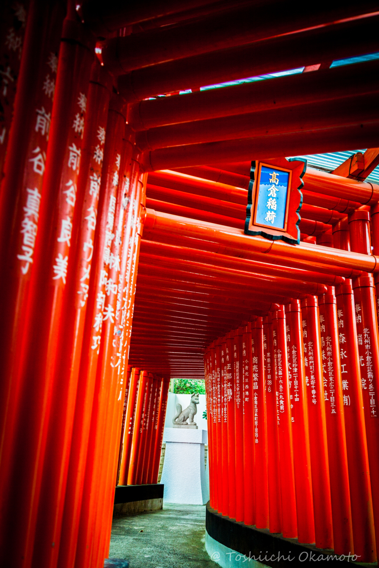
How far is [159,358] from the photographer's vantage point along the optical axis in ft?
31.9

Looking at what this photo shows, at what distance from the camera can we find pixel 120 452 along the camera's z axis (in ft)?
35.9

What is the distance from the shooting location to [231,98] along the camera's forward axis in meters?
2.57

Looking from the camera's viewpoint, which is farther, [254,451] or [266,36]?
[254,451]

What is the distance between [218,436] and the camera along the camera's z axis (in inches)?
294

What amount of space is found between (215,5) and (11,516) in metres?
2.58

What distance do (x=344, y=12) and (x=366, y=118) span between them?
72 centimetres

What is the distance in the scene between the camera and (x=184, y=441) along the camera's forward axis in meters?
12.4

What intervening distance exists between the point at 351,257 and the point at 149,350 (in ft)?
17.5

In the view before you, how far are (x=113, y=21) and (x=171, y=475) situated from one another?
12.0 m

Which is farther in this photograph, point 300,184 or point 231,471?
point 231,471

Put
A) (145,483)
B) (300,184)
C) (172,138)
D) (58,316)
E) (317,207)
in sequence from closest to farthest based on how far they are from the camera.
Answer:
1. (58,316)
2. (172,138)
3. (300,184)
4. (317,207)
5. (145,483)

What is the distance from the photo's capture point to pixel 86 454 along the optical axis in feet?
6.95

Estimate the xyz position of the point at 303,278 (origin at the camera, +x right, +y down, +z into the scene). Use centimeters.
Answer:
(124, -6, 480)

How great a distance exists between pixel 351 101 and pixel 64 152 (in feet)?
5.68

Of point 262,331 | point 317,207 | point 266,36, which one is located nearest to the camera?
point 266,36

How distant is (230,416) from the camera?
6.83m

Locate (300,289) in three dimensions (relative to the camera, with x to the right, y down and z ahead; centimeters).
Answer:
(128, 7, 510)

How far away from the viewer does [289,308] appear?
5.52 m

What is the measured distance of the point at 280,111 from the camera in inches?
108

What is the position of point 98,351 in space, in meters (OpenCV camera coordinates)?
(-0.47, 0.35, 2.27)

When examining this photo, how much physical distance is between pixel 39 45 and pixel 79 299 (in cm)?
108

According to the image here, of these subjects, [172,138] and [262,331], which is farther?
[262,331]
